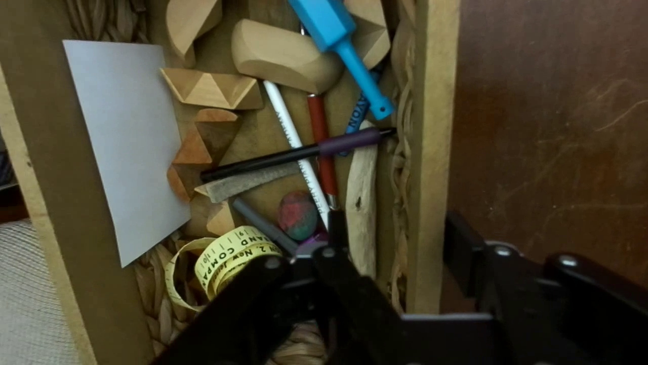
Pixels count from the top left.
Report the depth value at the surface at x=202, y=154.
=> about 25.8 centimetres
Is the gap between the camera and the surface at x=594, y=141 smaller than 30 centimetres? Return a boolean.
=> true
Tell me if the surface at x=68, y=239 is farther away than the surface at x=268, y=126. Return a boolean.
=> false
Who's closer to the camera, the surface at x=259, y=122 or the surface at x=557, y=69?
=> the surface at x=557, y=69
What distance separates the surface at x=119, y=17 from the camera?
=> about 22.1 centimetres
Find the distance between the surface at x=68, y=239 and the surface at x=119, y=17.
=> about 13.1 centimetres
